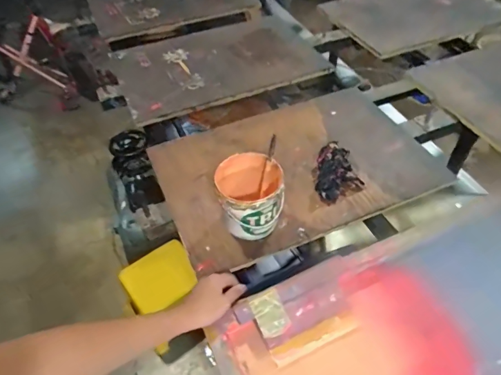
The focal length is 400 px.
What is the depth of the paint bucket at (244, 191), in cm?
76.9
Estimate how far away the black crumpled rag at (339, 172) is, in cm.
87.1
